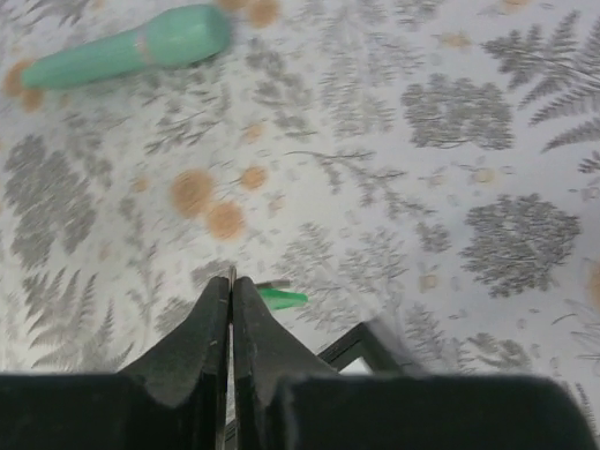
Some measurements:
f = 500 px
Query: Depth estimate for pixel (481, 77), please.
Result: 13.2 in
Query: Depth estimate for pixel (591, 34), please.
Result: 12.6 in
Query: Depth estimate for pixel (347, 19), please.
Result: 14.9 in
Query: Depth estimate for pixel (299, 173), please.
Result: 14.3 in
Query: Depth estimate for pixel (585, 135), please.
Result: 12.1 in
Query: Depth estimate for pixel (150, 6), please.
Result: 18.0 in
